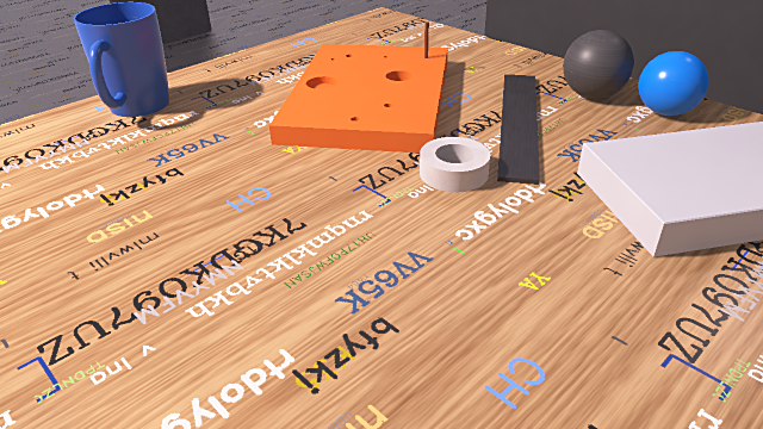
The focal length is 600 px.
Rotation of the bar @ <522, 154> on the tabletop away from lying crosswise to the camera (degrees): 79
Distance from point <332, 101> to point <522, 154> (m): 0.186
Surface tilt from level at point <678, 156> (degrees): 0
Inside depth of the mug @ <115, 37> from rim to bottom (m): 0.091
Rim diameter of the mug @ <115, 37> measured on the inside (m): 0.070
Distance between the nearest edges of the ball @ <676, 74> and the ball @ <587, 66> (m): 0.009
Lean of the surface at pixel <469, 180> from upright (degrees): 0
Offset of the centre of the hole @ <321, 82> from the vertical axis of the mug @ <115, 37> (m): 0.190
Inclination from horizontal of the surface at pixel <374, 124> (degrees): 1
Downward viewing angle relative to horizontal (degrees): 35
